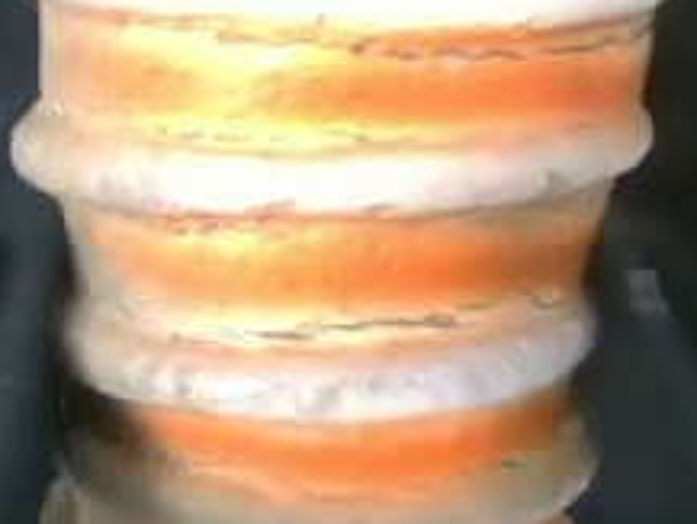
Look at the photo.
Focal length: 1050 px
Measured from the camera, the ridged croissant at pixel (326, 323) is 10.3 cm away.
The camera is separated from the surface at (30, 300) by 11.0 cm.
Relative to the camera, the surface at (181, 271) sits at a depth of 10.2 cm.
